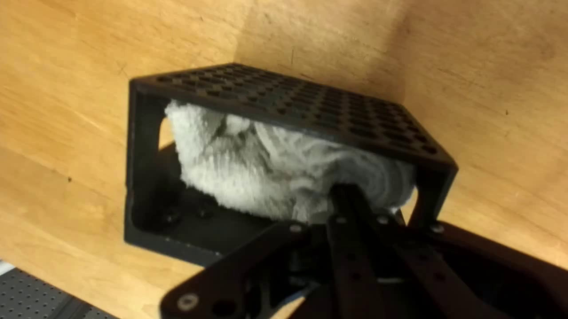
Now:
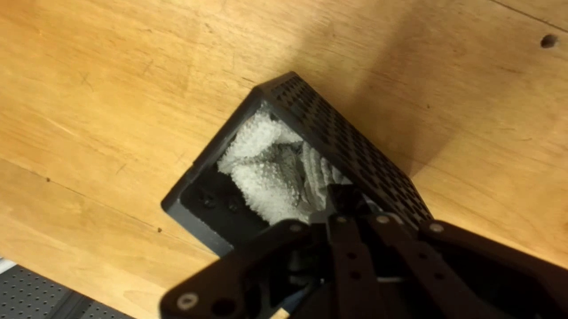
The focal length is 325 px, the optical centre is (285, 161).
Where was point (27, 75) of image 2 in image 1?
[57, 64]
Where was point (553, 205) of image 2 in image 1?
out of view
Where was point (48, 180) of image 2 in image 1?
[69, 179]
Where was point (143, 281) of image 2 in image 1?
hidden
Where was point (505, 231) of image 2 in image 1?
out of view
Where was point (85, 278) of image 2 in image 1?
[99, 288]
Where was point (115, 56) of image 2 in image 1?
[159, 45]
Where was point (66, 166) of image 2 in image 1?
[90, 165]
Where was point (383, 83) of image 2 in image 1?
[458, 85]
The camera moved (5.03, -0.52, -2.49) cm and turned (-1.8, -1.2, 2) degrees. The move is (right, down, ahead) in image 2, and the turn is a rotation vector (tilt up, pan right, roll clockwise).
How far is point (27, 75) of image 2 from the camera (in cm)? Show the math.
Match in image 1: (57, 64)
Lens distortion: small
With the camera's turn undone = (57, 64) rotated by (1.8, 1.2, -2) degrees = (62, 62)
Shift in x = 62 - 27 = 35 px
Pixels from centre = 62 - 285 = -223 px
Depth = (focal length * move right - pixels from centre * move ahead) / shift = (325 * 5.03 - (-223) * (-2.49)) / 35 = (1634.75 - 555.27) / 35 = 1079.48 / 35 = 30.8 cm
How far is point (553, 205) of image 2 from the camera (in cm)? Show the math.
Match in image 1: out of view, so can't triangulate
Estimated depth ~ 26.2 cm
